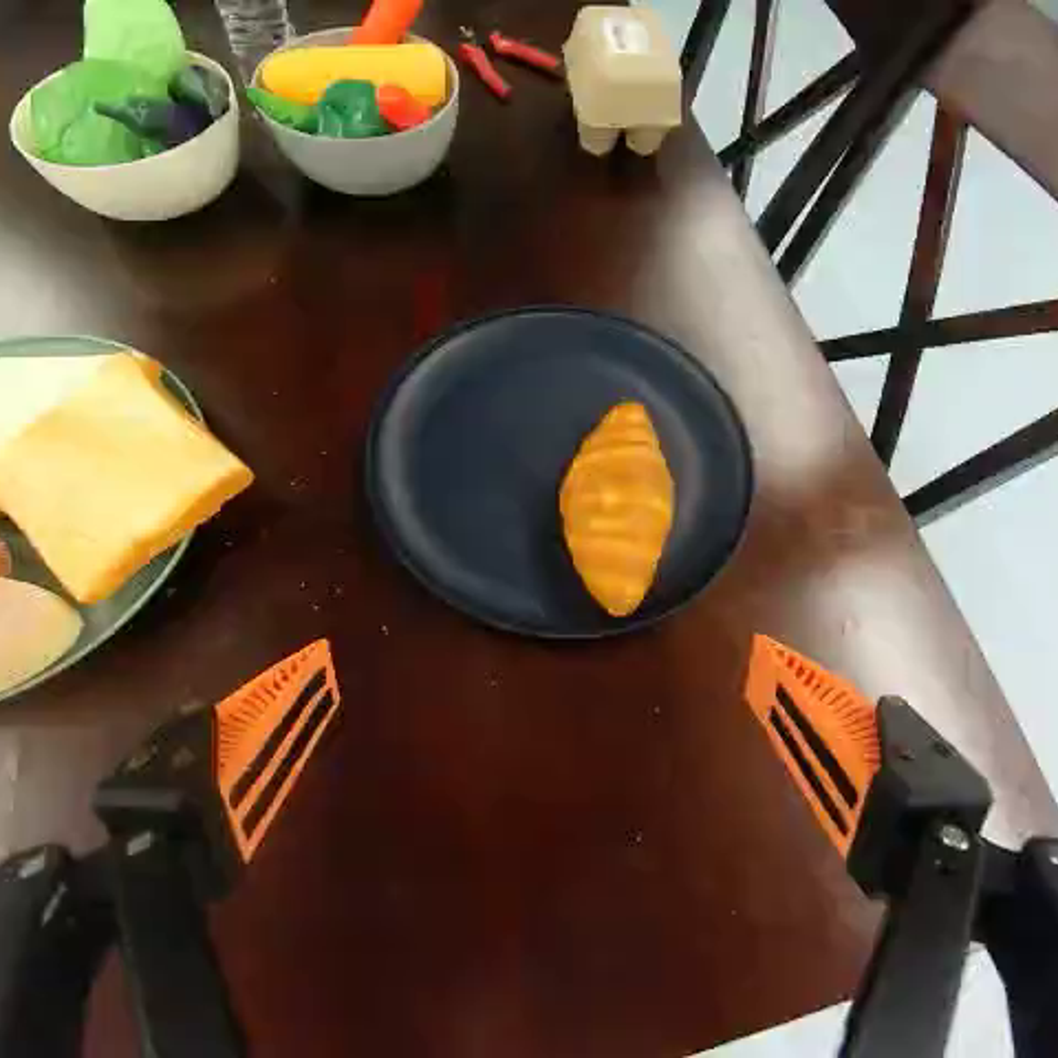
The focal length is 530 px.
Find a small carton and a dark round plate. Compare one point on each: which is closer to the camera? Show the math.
Small carton: at (622, 82), depth ≈ 44.9 cm
Dark round plate: at (452, 474), depth ≈ 35.2 cm
Comparison: 35.2 < 44.9
Closer: dark round plate
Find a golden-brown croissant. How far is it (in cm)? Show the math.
Location: (618, 505)
Edges: (558, 509), (673, 509)
Apparent size = 673 − 558 = 115 px
Actual size ≈ 6.8 cm
Depth = focal length × actual size ÷ apparent size = 530 × 6.8 ÷ 115 = 31.3 cm
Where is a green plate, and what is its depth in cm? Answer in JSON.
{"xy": [31, 560], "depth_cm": 30.7}
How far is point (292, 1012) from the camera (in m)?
0.238
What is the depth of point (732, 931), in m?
0.263
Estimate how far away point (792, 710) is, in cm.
15.1
